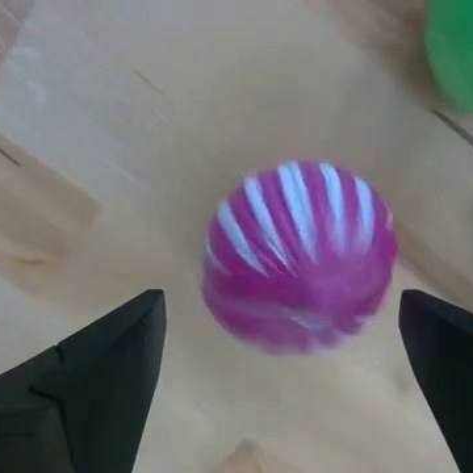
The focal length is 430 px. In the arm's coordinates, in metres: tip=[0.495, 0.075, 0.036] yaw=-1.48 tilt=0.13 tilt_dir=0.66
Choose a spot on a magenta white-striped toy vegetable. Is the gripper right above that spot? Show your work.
Magenta white-striped toy vegetable: at (301, 242)
Where the gripper would land: (295, 298)
Gap right in the picture ~ 0.001 m
Gap up in the picture ~ 0.016 m
Picture right, in the arm's axes = (cos(yaw), sin(yaw)) = (cos(-1.48), sin(-1.48)) = (0.091, -0.996)
Picture up, in the arm's axes = (-sin(yaw), cos(yaw)) = (0.996, 0.091)
Move = gap right * picture right + gap up * picture up = 0.001 * (0.091, -0.996) + 0.016 * (0.996, 0.091) = (0.016, 0.000) m
New position = tip + move = (0.495, 0.075) + (0.016, 0.000) = (0.511, 0.075) m
Distance to move = sqrt(0.016**2 + 0.000**2) = 0.016 m
Lined up (within 0.02 m)? 0.016 < 0.02, so yes
